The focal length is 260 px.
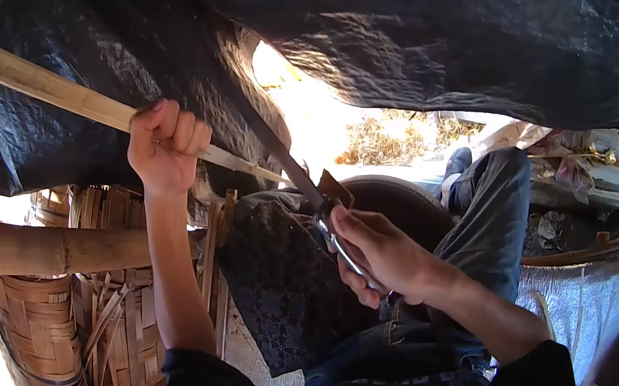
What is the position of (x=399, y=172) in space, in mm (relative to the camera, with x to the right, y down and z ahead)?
(369, -78, 998)

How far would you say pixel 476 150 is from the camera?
2.968ft

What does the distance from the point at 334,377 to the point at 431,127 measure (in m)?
1.039

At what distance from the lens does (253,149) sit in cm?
68.6

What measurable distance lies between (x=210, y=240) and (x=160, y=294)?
0.378 metres

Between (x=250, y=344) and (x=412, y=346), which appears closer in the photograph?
(x=412, y=346)

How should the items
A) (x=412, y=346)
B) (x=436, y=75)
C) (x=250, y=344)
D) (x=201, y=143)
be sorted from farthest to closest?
(x=250, y=344) > (x=436, y=75) > (x=412, y=346) > (x=201, y=143)

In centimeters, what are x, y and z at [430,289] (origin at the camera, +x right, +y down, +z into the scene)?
(10.4, 8.4, 19.1)

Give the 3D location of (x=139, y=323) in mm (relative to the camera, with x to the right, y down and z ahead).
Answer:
(-410, 340, 472)

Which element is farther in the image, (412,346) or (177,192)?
(412,346)

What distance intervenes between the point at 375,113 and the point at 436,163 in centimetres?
35.2

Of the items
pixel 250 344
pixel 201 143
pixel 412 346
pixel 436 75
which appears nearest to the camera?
pixel 201 143

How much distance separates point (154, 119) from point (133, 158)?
1.44 inches

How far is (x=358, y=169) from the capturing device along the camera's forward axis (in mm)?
1057

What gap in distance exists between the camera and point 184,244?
25.7 cm

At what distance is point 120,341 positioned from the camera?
414 millimetres

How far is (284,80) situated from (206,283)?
1145 millimetres

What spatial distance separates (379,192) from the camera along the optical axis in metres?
0.743

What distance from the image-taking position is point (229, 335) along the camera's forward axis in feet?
1.962

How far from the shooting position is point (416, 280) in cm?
19.0

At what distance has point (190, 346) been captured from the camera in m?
0.264

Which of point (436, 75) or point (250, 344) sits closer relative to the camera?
point (436, 75)

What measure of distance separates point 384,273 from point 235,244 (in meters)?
0.383
